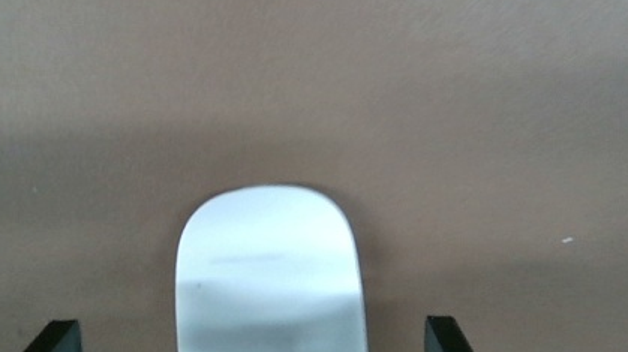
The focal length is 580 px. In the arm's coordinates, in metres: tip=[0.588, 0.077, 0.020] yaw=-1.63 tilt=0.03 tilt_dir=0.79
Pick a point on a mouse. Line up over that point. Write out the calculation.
Mouse: pixel (273, 313)
Going straight down, the gripper lands at: (260, 307)
Error right in the image ≈ 0.004 m
Error up in the image ≈ -0.003 m
Image right, in the arm's axes = (cos(yaw), sin(yaw)) = (cos(-1.63), sin(-1.63)) = (-0.059, -0.998)
Image up, in the arm's axes = (-sin(yaw), cos(yaw)) = (0.998, -0.059)
Move = error right · image right + error up · image up = 0.004 · (-0.059, -0.998) + (-0.003) · (0.998, -0.059) = (-0.003, -0.004) m
Target = tip + move = (0.588, 0.077) + (-0.003, -0.004) = (0.585, 0.073) m
Length of the move = √((-0.003)² + (-0.004)²) = 0.005 m
Already lined up (within 0.02 m)? 0.005 < 0.02, so yes
